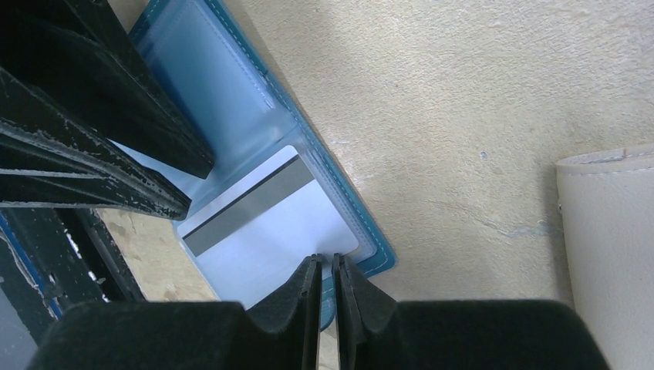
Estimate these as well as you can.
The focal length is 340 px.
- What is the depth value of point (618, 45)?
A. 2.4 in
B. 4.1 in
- B
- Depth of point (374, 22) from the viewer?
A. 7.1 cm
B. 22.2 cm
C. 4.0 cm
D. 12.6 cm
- D
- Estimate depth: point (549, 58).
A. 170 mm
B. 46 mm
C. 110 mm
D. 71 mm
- C
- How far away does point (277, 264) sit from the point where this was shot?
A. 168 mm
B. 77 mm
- A
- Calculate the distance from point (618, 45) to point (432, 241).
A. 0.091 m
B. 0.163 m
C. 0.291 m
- A
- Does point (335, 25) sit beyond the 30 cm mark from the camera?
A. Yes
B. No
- B
